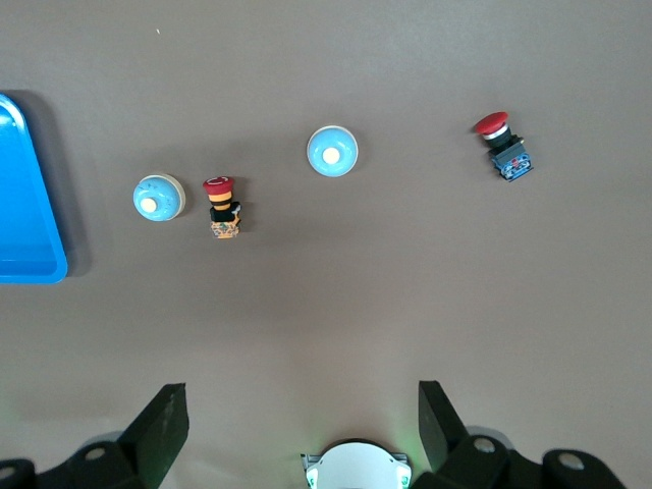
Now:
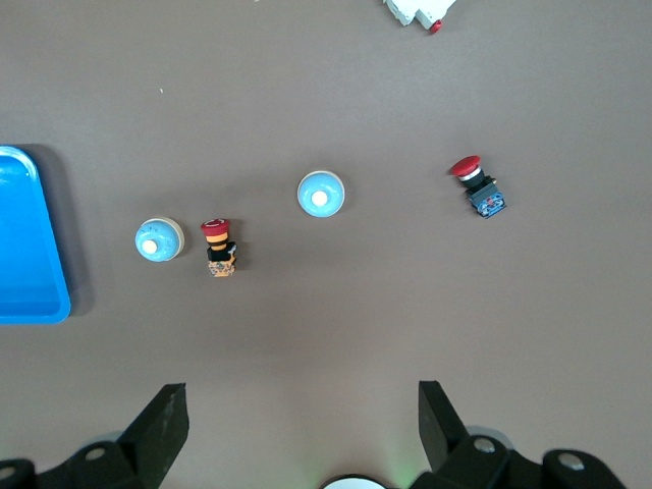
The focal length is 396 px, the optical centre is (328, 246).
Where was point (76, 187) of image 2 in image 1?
[69, 140]
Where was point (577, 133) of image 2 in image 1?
[617, 89]
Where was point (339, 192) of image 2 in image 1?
[352, 149]
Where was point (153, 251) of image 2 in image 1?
[152, 209]
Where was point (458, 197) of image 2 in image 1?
[481, 157]
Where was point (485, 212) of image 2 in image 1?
[509, 174]
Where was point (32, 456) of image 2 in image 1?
[37, 413]
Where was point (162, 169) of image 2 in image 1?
[161, 121]
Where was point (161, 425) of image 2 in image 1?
on the gripper
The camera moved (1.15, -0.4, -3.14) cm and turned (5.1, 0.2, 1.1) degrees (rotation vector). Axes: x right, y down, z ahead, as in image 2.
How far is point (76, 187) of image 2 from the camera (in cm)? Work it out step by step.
Match in image 1: (69, 140)
Lens distortion: small
With the camera's turn undone = (69, 140) rotated by (-5.1, -0.2, -1.1) degrees = (70, 182)
Parallax in x = 70 - 76 = -6 px, too small to triangulate
Depth ≈ 55.9 cm
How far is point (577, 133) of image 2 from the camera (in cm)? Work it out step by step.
Match in image 1: (617, 89)
Lens distortion: small
With the camera's turn undone = (617, 89) rotated by (-5.1, -0.2, -1.1) degrees = (603, 124)
Parallax in x = 603 - 577 = 26 px
Pixels from centre = 603 - 328 = 275 px
Depth = (focal length × move right - pixels from centre × move ahead) / parallax = (396 × 1.15 - 275 × (-3.14)) / 26 = (455.4 - (-863.5)) / 26 = 1318.9 / 26 = 50.7 cm
